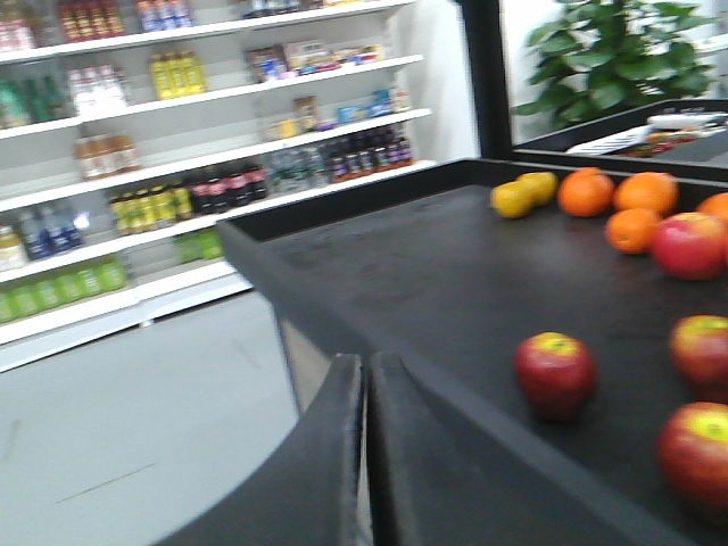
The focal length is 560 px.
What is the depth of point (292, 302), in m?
0.922
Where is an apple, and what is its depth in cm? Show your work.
Pixel: (557, 374)
Edges: (542, 334), (574, 419)
Size in the image = √((574 - 542)² + (419 - 334)²) = 91 px
Actual size ≈ 8.5 cm
Depth = focal length × actual size / size in the image = 560 × 8.5 / 91 = 52.3 cm
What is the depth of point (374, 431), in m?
0.100
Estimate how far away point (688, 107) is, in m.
1.807
